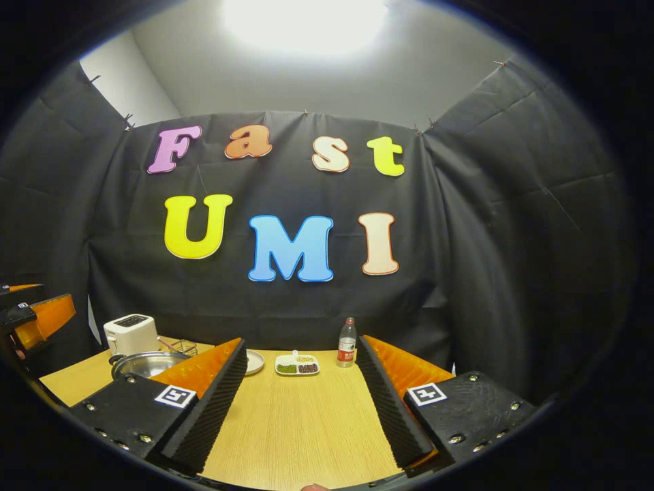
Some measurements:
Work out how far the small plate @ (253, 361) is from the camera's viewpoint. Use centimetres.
68.9 cm, roughly.
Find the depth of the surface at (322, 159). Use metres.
The depth is 0.964 m.
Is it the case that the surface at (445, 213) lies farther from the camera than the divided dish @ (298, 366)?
yes
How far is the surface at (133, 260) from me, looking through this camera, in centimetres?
About 69.6 cm from the camera.
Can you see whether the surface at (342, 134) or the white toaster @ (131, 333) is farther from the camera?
The surface at (342, 134), by depth.
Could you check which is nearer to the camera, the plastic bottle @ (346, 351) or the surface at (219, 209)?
The plastic bottle @ (346, 351) is in front.
